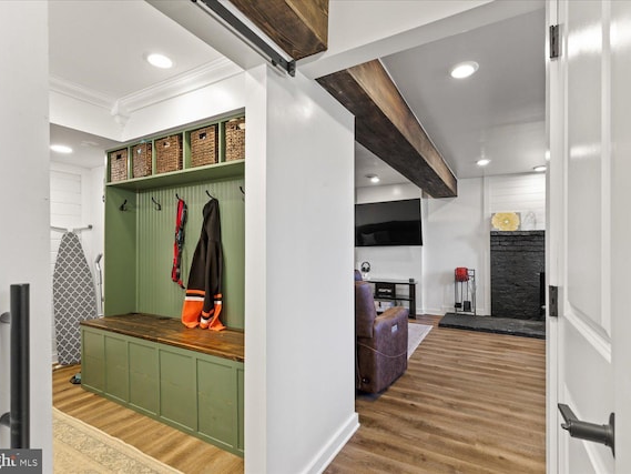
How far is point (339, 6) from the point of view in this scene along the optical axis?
4.81 ft

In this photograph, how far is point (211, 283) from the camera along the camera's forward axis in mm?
2577

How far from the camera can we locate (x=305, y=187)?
5.91ft

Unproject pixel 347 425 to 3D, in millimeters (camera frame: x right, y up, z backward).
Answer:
(226, -1311, -2188)

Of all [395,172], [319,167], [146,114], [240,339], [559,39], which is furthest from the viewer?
[395,172]

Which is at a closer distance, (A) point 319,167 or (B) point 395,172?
(A) point 319,167

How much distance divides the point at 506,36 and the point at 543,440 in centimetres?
265

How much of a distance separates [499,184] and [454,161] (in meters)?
1.67

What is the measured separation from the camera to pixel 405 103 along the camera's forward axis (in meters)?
2.72

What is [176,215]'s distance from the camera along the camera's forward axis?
296 cm

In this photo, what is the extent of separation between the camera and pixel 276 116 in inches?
61.5

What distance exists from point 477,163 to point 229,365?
4632mm

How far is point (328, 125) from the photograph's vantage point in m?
2.03

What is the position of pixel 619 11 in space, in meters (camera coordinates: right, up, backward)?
(0.41, 0.30, -0.42)

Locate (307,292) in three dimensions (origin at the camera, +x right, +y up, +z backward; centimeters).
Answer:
(-4, -32, -180)

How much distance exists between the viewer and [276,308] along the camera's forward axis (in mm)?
1548

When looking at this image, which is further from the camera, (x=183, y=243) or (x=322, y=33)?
(x=183, y=243)

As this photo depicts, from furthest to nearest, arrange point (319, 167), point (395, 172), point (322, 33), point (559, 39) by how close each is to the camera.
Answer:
point (395, 172) → point (319, 167) → point (322, 33) → point (559, 39)

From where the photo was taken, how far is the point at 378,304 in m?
6.05

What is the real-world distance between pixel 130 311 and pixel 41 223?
2950 mm

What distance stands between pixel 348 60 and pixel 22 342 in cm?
161

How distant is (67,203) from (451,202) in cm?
621

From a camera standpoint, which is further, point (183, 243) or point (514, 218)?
point (514, 218)
